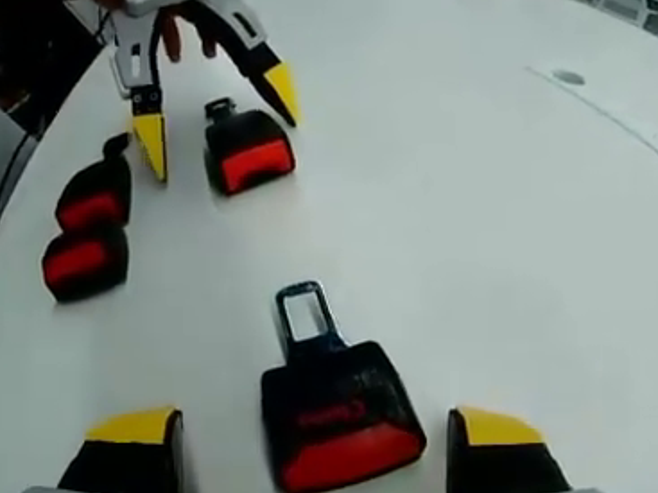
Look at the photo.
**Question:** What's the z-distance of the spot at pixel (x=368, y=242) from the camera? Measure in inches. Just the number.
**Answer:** 7.8

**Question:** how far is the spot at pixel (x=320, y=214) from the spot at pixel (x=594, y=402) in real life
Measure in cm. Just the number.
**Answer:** 17.5

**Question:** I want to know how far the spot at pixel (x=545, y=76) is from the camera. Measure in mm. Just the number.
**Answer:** 345

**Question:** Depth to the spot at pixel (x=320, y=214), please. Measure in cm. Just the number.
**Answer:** 21.9

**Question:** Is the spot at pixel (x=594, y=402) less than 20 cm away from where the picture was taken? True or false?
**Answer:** True

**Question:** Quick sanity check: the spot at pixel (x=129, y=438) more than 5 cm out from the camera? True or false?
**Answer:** True

